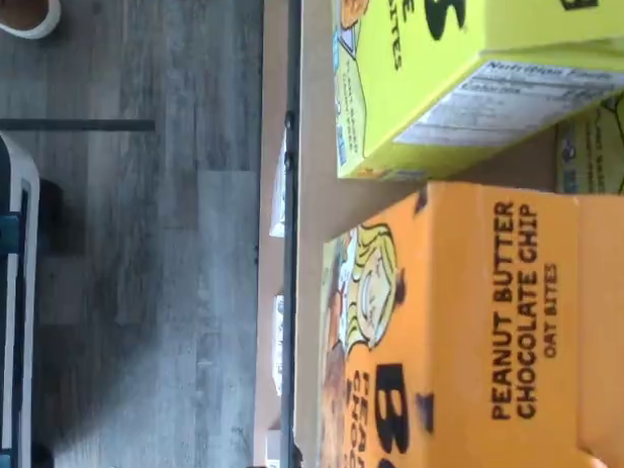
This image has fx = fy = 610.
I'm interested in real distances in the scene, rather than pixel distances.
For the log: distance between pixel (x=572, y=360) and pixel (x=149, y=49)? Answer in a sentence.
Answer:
From pixel (x=572, y=360) to pixel (x=149, y=49) it is 1005mm.
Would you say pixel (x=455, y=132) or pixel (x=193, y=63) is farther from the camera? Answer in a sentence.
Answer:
From the camera's viewpoint, the farther of pixel (x=455, y=132) and pixel (x=193, y=63) is pixel (x=193, y=63).
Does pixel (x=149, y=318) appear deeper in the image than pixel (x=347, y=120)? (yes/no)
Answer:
yes
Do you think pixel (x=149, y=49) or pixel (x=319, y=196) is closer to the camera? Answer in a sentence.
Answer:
Between pixel (x=149, y=49) and pixel (x=319, y=196), the one that comes first in depth is pixel (x=319, y=196).
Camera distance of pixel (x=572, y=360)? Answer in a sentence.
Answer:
In camera coordinates, pixel (x=572, y=360) has a depth of 131mm.
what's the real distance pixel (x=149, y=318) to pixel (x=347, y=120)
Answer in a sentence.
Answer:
The direct distance between pixel (x=149, y=318) and pixel (x=347, y=120) works out to 786mm.
